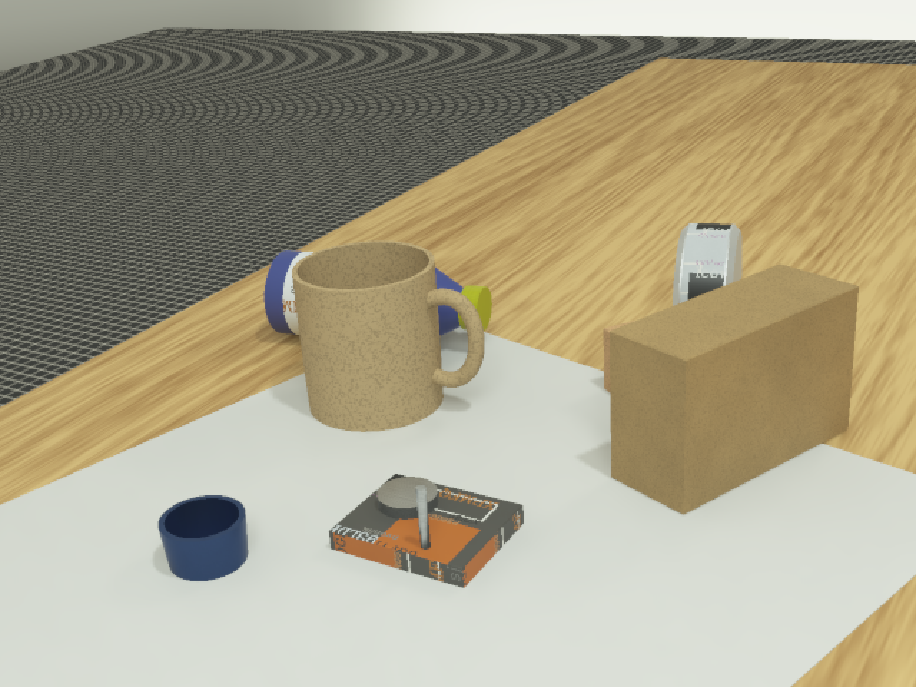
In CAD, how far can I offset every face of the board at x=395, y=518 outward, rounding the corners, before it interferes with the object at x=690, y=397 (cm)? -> ~6 cm.
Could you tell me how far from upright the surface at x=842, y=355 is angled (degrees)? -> ~0°.
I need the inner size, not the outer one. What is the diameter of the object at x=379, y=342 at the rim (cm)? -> ~8 cm.
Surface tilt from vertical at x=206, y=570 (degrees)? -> ~5°.
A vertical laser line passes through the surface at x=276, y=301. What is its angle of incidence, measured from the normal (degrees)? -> ~80°.
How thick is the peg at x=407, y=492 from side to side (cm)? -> ~3 cm.
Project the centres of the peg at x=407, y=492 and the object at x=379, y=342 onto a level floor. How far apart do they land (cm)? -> ~15 cm.
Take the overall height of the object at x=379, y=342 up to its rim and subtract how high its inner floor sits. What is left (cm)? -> ~9 cm.
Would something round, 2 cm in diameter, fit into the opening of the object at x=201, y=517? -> Yes.
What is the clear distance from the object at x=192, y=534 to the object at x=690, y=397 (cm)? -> ~20 cm.
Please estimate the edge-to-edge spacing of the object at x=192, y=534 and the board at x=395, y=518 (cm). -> ~4 cm.
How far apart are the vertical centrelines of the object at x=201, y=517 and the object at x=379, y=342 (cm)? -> ~19 cm.
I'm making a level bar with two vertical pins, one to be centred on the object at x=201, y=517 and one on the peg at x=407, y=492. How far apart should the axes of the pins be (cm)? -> ~10 cm.
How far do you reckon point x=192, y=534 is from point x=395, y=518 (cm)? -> ~11 cm.
